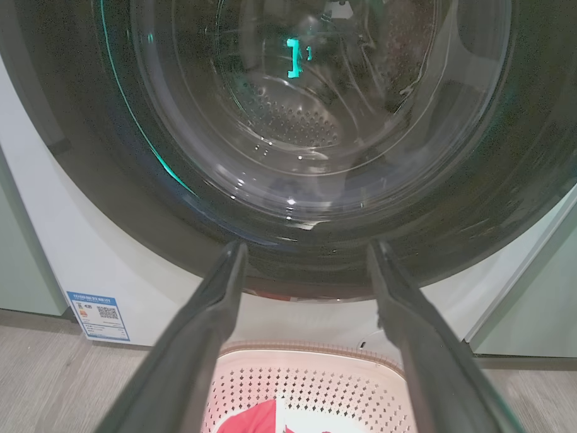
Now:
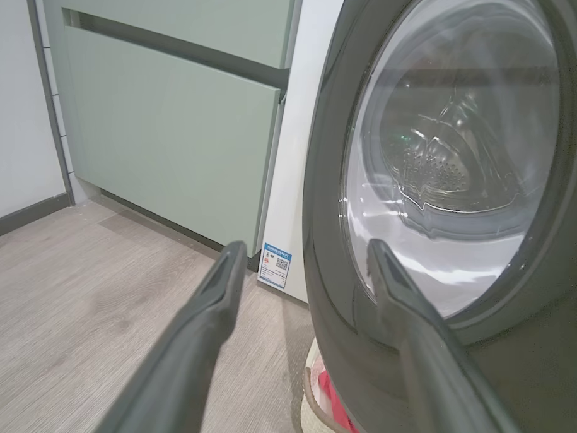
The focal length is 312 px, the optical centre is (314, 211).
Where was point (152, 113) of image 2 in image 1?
out of view
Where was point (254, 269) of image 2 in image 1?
[80, 324]
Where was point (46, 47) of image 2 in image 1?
out of view
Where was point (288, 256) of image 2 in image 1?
[110, 300]
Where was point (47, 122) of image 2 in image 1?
out of view
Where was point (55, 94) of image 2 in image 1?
out of view
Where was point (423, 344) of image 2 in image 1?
on the gripper
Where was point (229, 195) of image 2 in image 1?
out of view
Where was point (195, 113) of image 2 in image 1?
out of view
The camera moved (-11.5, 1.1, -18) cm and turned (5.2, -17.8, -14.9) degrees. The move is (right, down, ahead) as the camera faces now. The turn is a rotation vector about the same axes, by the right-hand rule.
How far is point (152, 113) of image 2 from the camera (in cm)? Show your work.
Same point in image 1: out of view, so can't triangulate
Depth by eye ~ 63.4 cm
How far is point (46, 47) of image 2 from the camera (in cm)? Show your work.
Same point in image 1: out of view, so can't triangulate
Depth by eye ~ 66.7 cm
